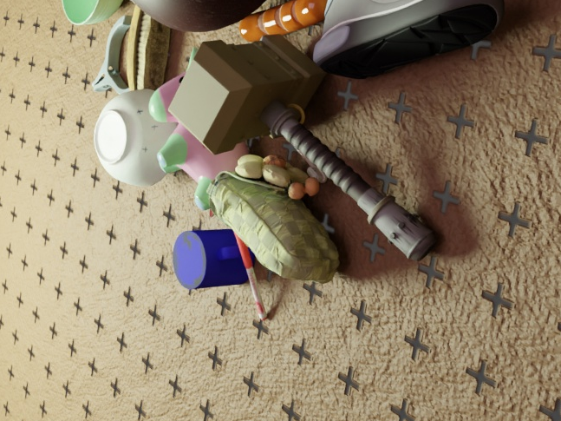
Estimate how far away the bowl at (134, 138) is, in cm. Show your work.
Opposite edges: (135, 90), (135, 186)
Real size across the line of sight ≈ 14.8 cm
Apparent size = 186 - 90 = 96 px
Focal length ≈ 800 px
Depth = focal length · real size / apparent size = 800 · 14.8 / 96 = 123.3 cm
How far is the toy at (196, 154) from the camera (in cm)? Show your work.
Opposite edges: (157, 88), (231, 171)
Real size across the line of sight ≈ 15.3 cm
Apparent size = √((231 - 157)² + (171 - 88)²) = 111 px
Depth = focal length · real size / apparent size = 800 · 15.3 / 111 = 110.3 cm
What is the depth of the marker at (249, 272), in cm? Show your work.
Opposite edges: (240, 237), (264, 319)
Real size across the line of sight ≈ 11.3 cm
Apparent size = √((264 - 240)² + (319 - 237)²) = 85 px
Depth = focal length · real size / apparent size = 800 · 11.3 / 85 = 106.4 cm
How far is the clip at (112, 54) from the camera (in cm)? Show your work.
Opposite edges: (121, 16), (118, 93)
Real size across the line of sight ≈ 13.4 cm
Apparent size = √((121 - 118)² + (93 - 16)²) = 77 px
Depth = focal length · real size / apparent size = 800 · 13.4 / 77 = 139.2 cm
